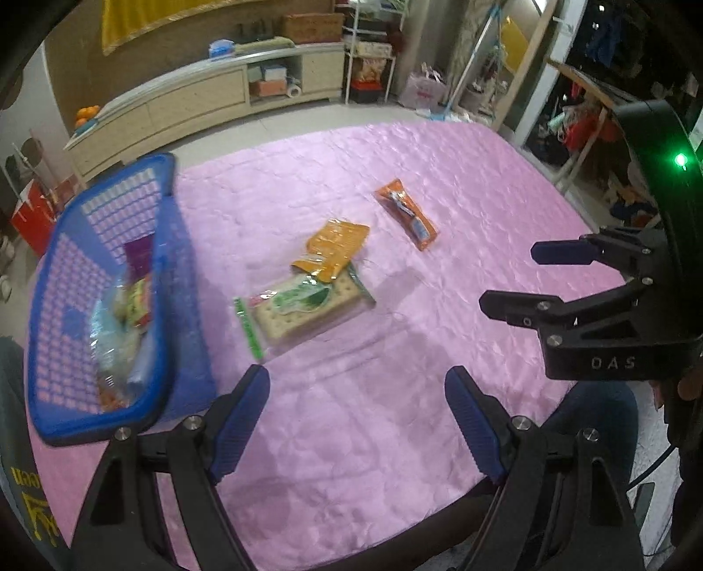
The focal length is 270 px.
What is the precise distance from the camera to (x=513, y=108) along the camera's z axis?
4.241 feet

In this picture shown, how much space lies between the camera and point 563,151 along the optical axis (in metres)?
1.350

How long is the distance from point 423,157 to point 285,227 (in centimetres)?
27.6

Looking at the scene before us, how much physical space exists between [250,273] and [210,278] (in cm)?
4.8

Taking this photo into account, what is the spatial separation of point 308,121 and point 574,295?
1438mm

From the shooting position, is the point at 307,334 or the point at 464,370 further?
the point at 307,334

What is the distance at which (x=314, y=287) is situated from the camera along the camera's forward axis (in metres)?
0.257

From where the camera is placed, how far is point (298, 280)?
26.1 centimetres

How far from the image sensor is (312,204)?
1.089 feet

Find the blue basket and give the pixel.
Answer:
(101, 303)

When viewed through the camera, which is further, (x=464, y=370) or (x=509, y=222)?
(x=509, y=222)

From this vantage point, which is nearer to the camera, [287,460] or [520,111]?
[287,460]

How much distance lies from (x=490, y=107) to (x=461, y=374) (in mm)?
2887

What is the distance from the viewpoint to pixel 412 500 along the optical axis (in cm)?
18.6

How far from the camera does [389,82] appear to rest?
132.4 cm

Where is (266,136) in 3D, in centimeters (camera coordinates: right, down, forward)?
(-44.5, -78.6, 113.1)

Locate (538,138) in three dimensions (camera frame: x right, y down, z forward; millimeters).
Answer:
(1338, -1140, 1382)

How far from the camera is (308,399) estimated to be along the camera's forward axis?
0.223 metres
